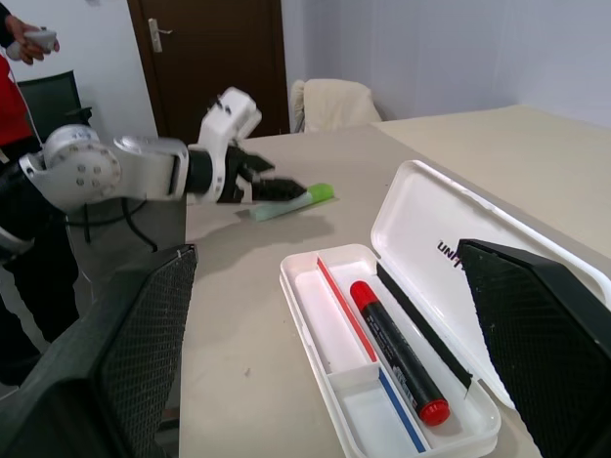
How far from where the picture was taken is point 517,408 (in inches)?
3.06

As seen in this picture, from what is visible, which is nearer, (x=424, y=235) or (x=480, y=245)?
(x=480, y=245)

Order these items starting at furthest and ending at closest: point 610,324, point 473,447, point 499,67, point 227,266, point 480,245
1. point 499,67
2. point 227,266
3. point 473,447
4. point 480,245
5. point 610,324

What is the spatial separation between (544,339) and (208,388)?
228 millimetres

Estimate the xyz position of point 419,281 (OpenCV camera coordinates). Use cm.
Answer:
(9.0, 4.1, 30.4)

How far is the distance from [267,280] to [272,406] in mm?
132

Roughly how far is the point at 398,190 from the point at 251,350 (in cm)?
18.3

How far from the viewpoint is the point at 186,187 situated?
38.2cm

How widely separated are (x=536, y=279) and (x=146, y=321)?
0.072 metres

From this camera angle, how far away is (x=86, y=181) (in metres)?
0.312

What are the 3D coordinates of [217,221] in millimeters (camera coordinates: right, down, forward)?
(-105, -10, 459)

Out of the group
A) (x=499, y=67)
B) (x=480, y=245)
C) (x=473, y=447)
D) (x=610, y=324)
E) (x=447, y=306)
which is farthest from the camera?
(x=499, y=67)

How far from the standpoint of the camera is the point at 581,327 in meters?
0.061

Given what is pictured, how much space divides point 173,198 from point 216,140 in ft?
0.237

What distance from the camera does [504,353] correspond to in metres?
0.081

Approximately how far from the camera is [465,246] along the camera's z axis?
10.0 cm

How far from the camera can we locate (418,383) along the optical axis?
0.230 metres

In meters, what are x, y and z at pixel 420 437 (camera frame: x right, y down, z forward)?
(0.061, 0.111, 0.204)

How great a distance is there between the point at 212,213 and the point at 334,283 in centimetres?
22.3

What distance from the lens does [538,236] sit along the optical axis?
216mm

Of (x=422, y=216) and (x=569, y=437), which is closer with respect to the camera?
(x=569, y=437)

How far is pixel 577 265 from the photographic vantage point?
0.641ft

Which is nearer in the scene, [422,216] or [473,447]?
[473,447]
